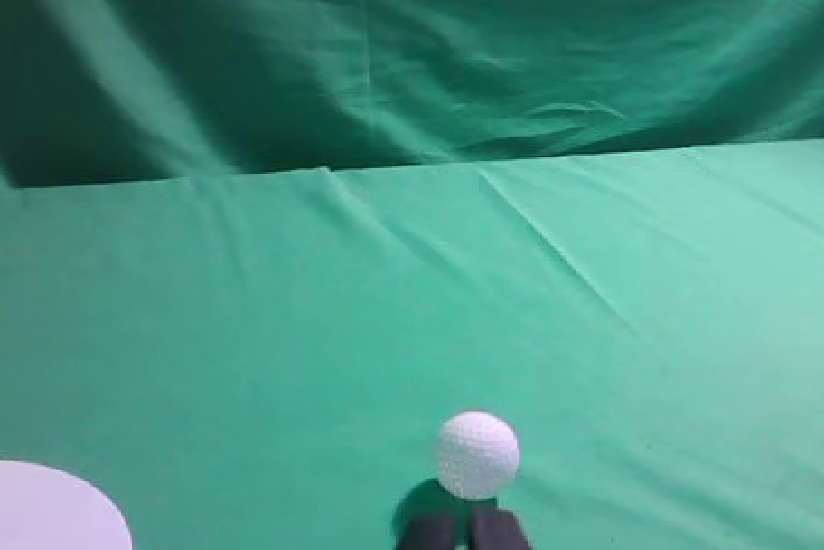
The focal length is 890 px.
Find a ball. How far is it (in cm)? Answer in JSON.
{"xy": [476, 456], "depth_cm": 39.0}
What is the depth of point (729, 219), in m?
0.71
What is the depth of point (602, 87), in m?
0.84
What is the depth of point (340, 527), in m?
0.39
